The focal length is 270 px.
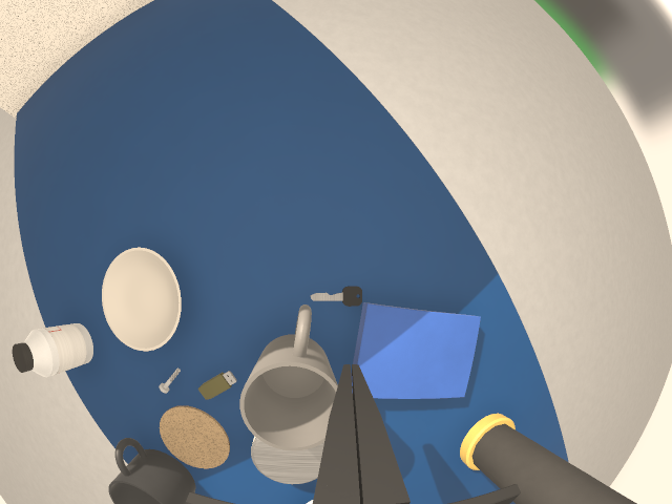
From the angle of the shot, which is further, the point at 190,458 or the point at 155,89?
the point at 155,89

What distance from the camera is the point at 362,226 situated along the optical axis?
291 mm

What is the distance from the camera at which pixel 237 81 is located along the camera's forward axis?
0.958 feet

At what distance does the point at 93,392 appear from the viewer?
0.721ft

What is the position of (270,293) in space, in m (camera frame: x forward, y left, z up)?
(0.270, 0.067, -0.043)

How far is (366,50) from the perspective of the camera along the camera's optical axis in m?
1.15

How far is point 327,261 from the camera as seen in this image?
281 millimetres

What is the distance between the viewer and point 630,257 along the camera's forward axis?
135.1 cm

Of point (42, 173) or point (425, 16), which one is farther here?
point (425, 16)

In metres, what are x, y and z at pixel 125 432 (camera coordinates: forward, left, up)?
(0.220, 0.275, -0.235)

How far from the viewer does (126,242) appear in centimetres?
25.2

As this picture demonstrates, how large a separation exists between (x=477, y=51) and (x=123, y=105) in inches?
77.86

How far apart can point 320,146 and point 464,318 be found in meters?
0.26

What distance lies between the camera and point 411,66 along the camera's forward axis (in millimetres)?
1178

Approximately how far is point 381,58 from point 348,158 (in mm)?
1276

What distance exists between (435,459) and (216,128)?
50.8cm

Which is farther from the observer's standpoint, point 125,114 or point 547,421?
point 547,421
